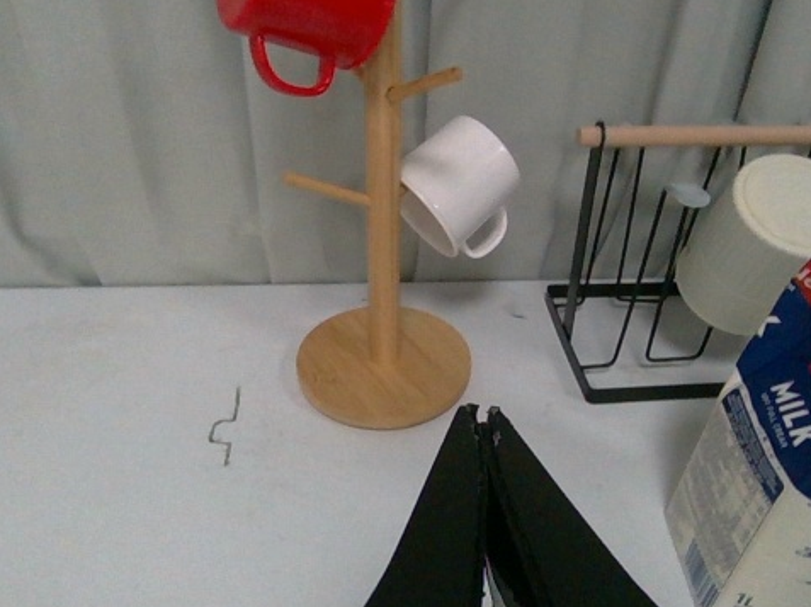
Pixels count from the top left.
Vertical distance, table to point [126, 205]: 4 in
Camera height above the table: 13 in
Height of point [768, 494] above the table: 4 in
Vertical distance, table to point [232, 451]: 0 in
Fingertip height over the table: 11 in
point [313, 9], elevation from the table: 10 in
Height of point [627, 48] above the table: 8 in
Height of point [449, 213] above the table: 5 in
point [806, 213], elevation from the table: 6 in
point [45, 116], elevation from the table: 7 in
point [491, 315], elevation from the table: 0 in
